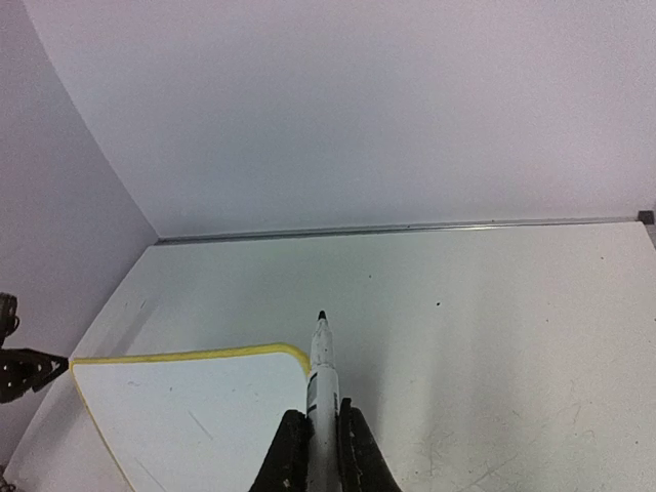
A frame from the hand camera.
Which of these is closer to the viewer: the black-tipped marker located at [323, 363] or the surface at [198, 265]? The black-tipped marker located at [323, 363] is closer.
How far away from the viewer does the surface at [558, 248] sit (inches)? About 17.7 inches from the camera.
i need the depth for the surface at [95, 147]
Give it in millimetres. 745 millimetres from the camera.
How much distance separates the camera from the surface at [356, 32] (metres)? Estimated at 0.422 metres.
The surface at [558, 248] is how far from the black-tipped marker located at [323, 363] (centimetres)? That's roughly 49.4 centimetres.
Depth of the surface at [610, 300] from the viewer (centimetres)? Depth: 35.4 centimetres.
